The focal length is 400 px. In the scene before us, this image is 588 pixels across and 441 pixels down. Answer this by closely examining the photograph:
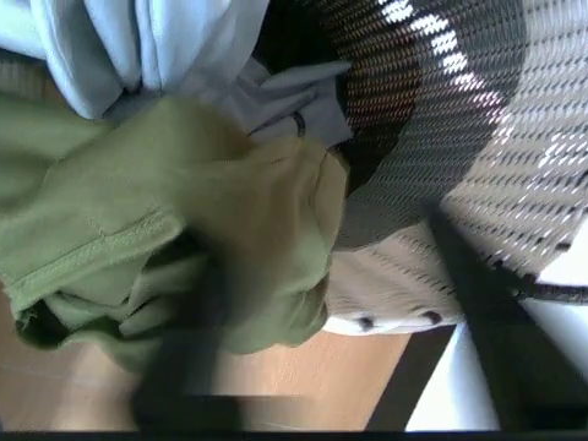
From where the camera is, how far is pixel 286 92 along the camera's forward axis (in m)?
0.650

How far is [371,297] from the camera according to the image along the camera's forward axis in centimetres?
26.0

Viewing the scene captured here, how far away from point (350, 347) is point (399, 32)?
53.1 centimetres

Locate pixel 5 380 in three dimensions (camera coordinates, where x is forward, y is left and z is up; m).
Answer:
(0.574, 0.412, -0.229)

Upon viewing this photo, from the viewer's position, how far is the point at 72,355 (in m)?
0.595

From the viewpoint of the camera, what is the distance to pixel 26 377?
58.5 centimetres

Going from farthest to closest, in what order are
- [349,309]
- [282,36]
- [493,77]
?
[282,36] → [493,77] → [349,309]

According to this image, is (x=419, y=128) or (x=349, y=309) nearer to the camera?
(x=349, y=309)

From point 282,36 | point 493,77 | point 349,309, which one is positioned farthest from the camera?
point 282,36

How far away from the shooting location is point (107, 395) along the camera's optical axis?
0.623 meters

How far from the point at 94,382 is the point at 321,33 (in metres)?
0.671

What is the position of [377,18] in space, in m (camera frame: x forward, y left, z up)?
(0.608, -0.131, 0.312)

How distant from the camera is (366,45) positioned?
65.0 cm

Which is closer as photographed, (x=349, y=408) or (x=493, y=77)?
(x=493, y=77)

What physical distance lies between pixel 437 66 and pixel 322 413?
24.37 inches

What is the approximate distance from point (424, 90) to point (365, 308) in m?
0.464

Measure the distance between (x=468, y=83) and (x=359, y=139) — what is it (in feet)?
0.681

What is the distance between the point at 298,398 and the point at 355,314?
546mm

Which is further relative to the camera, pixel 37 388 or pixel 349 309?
pixel 37 388

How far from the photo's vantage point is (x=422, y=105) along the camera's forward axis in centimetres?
59.8

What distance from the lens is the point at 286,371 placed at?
0.682 m

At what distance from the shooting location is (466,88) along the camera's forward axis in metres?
0.533

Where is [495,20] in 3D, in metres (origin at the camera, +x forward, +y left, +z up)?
(0.497, -0.259, 0.257)
